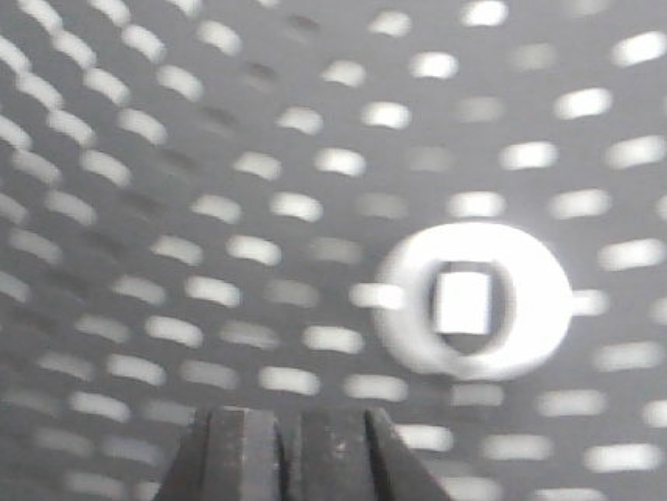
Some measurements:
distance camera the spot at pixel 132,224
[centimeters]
20.8 centimeters
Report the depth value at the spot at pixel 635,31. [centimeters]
17.6 centimeters
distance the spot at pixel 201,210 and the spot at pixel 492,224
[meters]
0.074 meters
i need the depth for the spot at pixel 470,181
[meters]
0.184 meters
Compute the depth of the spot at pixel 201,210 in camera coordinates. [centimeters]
20.1 centimeters
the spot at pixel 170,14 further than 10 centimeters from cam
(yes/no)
Yes
